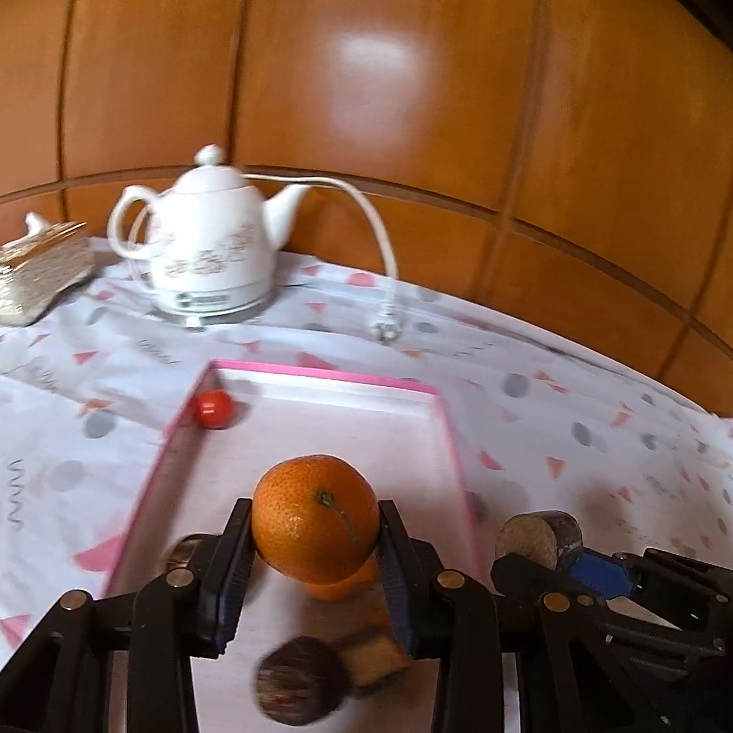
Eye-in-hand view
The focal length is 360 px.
- What's the minimum gripper opening that fits around the red cherry tomato in millimeters? Reply in plain English.
- The red cherry tomato measures 28 mm across.
- Which lies at the greater depth: the white floral kettle or the red cherry tomato? Reply in plain English.
- Seen from the camera, of the white floral kettle and the red cherry tomato the further one is the white floral kettle.
- nearer the camera? the silver tissue box or the white cloth
Reply in plain English.
- From the camera's viewpoint, the closer of the silver tissue box and the white cloth is the white cloth.
